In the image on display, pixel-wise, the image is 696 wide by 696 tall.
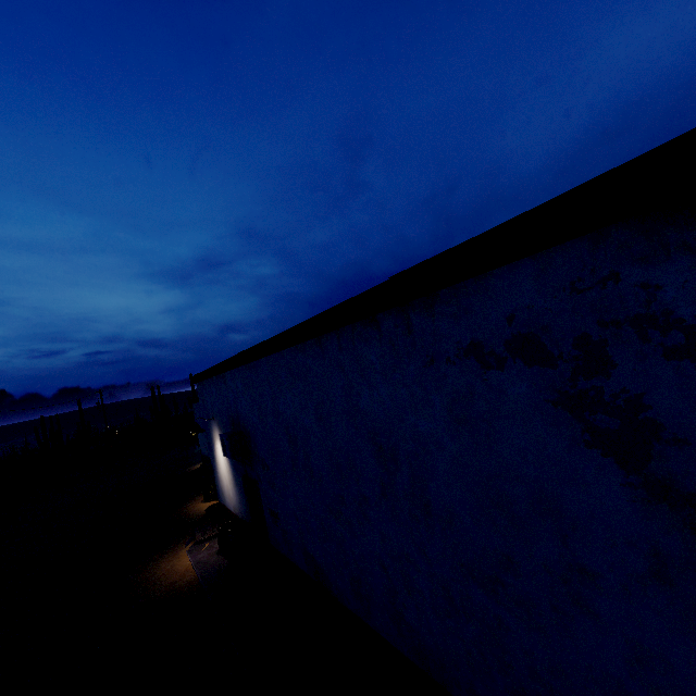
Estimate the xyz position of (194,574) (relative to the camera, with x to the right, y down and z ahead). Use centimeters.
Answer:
(-388, 572, 877)

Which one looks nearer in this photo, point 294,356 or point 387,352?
point 387,352

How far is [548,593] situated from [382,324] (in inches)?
101

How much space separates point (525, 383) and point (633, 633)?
5.34ft

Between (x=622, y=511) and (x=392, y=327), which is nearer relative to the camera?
(x=622, y=511)

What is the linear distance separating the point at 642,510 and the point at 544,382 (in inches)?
34.5

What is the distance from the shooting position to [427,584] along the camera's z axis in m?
3.65

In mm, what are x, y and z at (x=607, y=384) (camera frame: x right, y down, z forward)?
(1544, 217, 2072)

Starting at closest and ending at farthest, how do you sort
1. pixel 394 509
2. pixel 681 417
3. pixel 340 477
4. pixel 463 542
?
pixel 681 417
pixel 463 542
pixel 394 509
pixel 340 477

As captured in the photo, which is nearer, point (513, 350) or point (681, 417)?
point (681, 417)

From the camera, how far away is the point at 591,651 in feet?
7.81

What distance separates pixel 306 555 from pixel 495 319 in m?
5.65

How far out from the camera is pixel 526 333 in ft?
7.93

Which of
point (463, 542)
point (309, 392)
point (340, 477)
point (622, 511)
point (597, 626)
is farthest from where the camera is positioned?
point (309, 392)

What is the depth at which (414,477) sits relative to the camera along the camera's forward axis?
3576mm

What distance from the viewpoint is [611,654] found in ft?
7.47

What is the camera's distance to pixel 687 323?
1.75 meters

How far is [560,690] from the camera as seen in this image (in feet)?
8.55

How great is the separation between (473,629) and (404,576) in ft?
3.00

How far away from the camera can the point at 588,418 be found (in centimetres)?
218

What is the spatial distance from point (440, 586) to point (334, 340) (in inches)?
113

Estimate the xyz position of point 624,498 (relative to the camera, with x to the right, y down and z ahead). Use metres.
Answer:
(1.66, 0.90, 2.09)

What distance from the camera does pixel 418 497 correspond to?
11.7 ft
